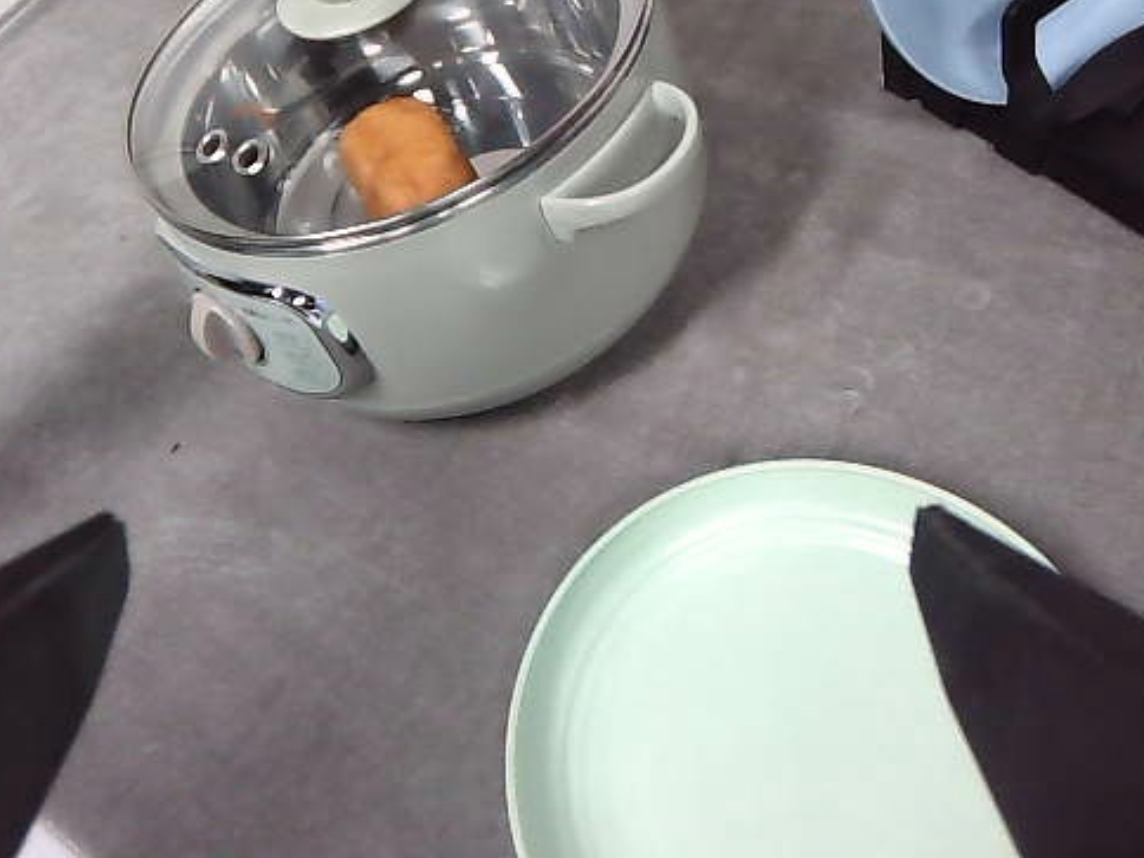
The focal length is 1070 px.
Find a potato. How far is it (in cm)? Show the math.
Position in the image: (407, 154)
Endpoints: (351, 179), (451, 129)
Apparent size = √((451 - 351)² + (179 - 129)²) = 112 px
Actual size ≈ 5.0 cm
Distance = focal length · actual size / apparent size = 1070 · 5.0 / 112 = 47.8 cm
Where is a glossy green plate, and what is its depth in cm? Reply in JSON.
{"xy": [759, 672], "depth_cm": 37.9}
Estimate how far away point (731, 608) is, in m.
0.395
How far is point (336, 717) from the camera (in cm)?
42.1
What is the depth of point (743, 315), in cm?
48.5
